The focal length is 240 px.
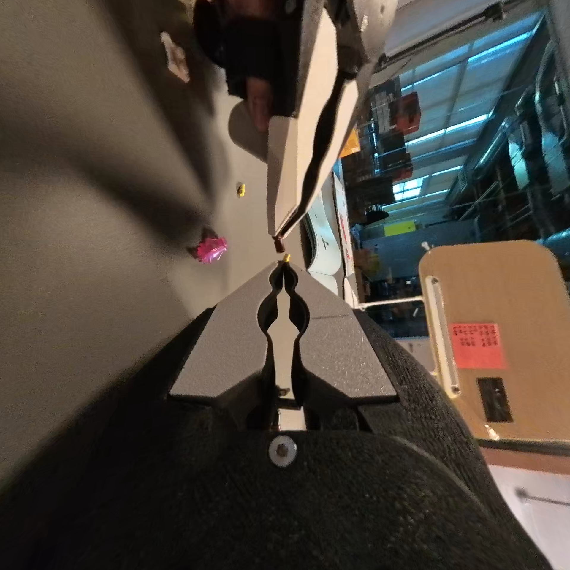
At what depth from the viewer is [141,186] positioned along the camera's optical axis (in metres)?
0.11

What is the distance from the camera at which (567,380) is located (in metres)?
0.40

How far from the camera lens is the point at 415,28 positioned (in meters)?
2.48

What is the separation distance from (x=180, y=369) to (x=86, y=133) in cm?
9.5

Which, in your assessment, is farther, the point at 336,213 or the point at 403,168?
the point at 403,168

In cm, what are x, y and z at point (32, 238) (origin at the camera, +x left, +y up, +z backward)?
(7.6, 1.4, -7.2)

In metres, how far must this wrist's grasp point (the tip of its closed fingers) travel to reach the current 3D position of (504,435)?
0.50

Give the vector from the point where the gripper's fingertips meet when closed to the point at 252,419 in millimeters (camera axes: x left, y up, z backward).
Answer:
(20, -100, -1)

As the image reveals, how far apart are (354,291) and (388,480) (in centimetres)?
61.1

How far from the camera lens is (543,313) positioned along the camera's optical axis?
0.42 m

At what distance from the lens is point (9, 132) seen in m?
0.07

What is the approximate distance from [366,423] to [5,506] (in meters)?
0.09

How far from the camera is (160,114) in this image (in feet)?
0.40

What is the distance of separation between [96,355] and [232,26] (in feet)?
0.50

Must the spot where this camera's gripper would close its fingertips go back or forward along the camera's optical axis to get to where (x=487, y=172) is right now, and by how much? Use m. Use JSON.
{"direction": "forward", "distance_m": 4.510}

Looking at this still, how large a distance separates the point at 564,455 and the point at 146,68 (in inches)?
134.37

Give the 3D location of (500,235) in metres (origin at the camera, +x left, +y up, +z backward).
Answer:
(-4.021, 0.926, -4.452)

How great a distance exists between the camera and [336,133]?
14.7 cm

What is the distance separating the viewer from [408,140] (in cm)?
480.6

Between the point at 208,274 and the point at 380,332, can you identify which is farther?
the point at 208,274

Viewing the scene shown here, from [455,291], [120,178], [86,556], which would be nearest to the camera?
[86,556]

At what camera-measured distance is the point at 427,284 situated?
1.507ft

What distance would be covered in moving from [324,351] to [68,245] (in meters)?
0.09

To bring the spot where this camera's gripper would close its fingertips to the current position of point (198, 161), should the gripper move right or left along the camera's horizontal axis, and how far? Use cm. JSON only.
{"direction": "left", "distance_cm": 5.2}

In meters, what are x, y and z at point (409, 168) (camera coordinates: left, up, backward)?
(-2.406, 2.246, -4.620)

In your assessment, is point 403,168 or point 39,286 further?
point 403,168

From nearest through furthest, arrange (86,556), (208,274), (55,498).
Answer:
(86,556) → (55,498) → (208,274)
